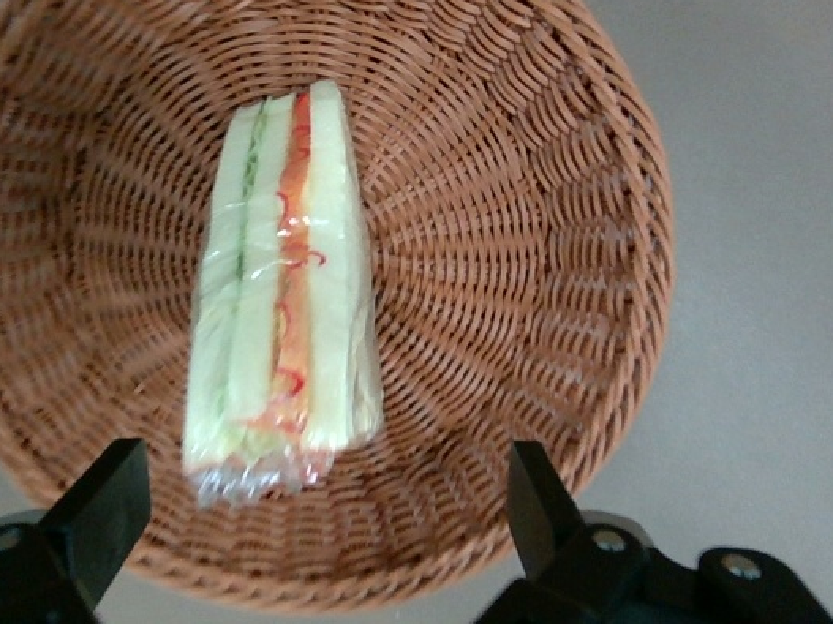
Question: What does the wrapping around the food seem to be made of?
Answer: Clear plastic film

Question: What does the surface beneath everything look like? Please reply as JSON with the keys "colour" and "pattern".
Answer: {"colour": "grey", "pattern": "plain"}

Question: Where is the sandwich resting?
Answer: The sandwich is lying inside the round woven basket.

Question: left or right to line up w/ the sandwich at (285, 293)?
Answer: Left.

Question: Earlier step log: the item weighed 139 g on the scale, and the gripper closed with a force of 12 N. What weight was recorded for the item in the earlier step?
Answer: 139 g

